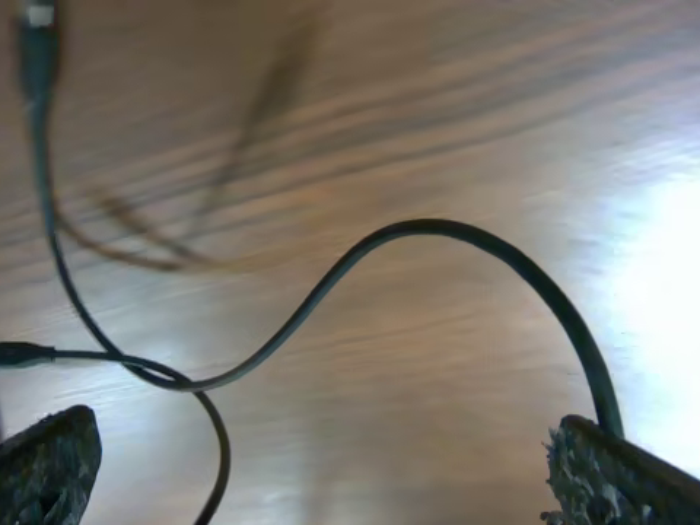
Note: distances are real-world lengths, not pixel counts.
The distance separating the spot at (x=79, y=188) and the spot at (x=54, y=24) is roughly 6.1 cm.
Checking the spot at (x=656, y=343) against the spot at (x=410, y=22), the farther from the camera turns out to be the spot at (x=656, y=343).
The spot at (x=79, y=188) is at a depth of 18.7 cm.
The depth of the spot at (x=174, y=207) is 18.7 cm.
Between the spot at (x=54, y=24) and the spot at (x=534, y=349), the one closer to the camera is the spot at (x=54, y=24).
